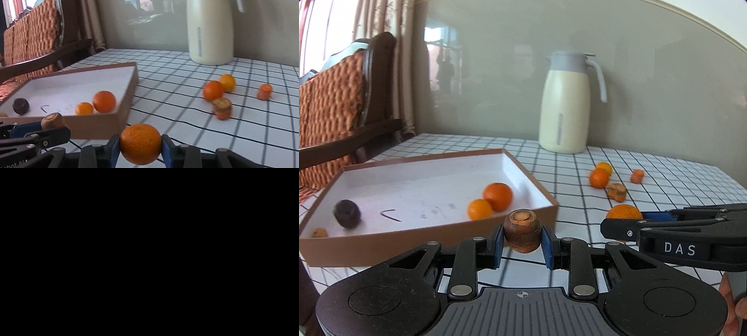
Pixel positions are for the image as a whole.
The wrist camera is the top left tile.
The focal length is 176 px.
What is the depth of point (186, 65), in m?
0.47
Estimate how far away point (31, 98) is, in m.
0.43
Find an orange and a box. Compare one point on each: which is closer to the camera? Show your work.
Orange: pixel (140, 143), depth ≈ 12.2 cm
Box: pixel (97, 125), depth ≈ 24.0 cm
Comparison: 12.2 < 24.0
Closer: orange
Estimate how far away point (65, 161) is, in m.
0.08
